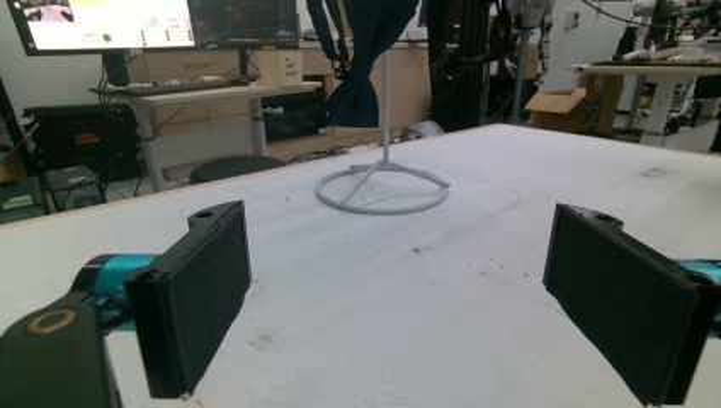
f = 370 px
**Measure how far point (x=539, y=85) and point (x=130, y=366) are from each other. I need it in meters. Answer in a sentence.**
A straight line from point (x=539, y=85) to point (x=130, y=366) would be 4.1 meters long.

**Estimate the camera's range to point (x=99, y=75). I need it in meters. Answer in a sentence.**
Point (x=99, y=75) is at a depth of 2.3 meters.

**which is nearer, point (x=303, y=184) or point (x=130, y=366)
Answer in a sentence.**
Out of point (x=303, y=184) and point (x=130, y=366), closest to the camera is point (x=130, y=366).

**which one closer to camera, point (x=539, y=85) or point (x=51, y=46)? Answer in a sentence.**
The nearer to the camera, of point (x=539, y=85) and point (x=51, y=46), is point (x=51, y=46).

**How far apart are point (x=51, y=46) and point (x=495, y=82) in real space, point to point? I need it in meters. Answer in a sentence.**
Measured in 3D, the distance from point (x=51, y=46) to point (x=495, y=82) is 3.4 meters.

